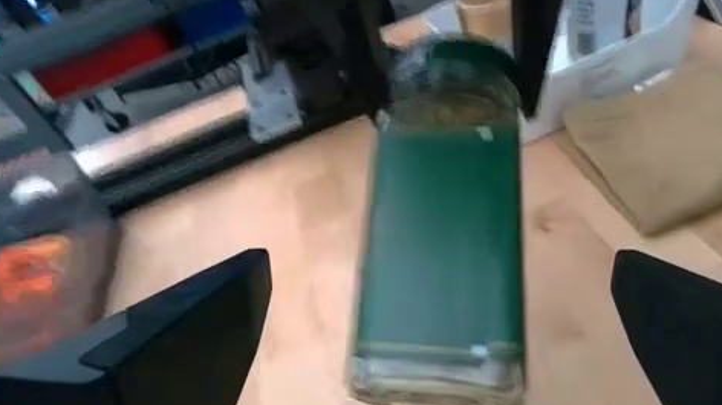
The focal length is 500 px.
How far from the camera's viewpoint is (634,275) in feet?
0.325

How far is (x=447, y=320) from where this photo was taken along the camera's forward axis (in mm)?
114

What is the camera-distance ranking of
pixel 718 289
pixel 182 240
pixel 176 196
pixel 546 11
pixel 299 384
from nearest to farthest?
pixel 718 289, pixel 546 11, pixel 299 384, pixel 182 240, pixel 176 196

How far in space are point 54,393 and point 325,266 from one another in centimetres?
31.7

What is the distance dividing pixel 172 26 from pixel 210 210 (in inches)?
71.84

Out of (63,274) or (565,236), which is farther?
(63,274)

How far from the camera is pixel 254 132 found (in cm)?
50.2

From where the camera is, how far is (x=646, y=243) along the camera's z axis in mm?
293

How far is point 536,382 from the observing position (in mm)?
257

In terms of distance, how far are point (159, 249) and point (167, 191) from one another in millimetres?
79

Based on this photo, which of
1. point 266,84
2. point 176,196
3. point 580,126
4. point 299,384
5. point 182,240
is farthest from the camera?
point 266,84

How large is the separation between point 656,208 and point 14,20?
2458mm

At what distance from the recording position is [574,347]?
263 mm

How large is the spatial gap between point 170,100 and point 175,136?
2.490 m

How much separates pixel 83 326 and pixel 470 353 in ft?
1.174

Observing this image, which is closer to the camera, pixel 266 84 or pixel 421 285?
pixel 421 285

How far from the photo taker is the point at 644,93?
35.7 cm

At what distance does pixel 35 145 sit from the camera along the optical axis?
3009 mm

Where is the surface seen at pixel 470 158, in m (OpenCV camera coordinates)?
(0.029, -0.012, 0.131)

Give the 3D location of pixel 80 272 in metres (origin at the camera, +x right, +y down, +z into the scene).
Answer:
(-0.216, 0.054, 0.399)

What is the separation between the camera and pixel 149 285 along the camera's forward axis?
16.39 inches

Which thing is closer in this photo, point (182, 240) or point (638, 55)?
point (638, 55)

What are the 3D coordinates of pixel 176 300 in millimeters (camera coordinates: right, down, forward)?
(-29, 16, 82)
